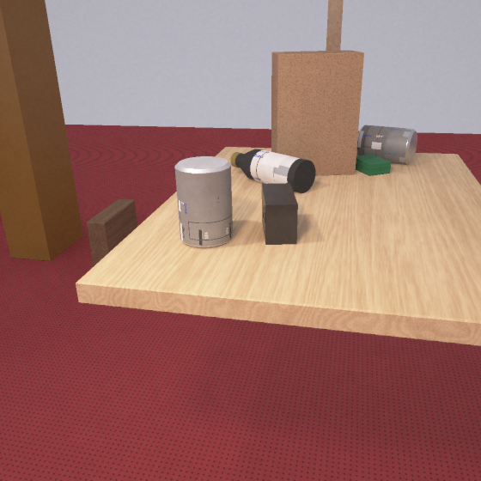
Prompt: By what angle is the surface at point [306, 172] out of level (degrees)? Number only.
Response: 90

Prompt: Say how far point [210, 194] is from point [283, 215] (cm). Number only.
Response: 10.1

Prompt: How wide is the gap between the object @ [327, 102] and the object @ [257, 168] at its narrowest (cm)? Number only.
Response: 0.8

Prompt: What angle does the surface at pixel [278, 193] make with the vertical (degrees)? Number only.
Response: 90

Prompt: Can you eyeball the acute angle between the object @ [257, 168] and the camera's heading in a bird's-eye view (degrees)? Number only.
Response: 42

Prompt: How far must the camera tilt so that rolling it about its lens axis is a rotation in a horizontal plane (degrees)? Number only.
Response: 66

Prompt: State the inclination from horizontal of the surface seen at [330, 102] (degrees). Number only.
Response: 90

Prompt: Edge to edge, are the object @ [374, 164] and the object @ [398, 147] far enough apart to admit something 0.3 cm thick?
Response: Yes.

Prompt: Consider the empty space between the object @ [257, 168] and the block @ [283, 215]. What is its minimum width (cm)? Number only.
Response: 10.6

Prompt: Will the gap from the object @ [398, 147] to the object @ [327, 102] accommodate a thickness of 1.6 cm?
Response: Yes.

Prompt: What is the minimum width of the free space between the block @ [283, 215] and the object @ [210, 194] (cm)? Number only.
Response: 4.4

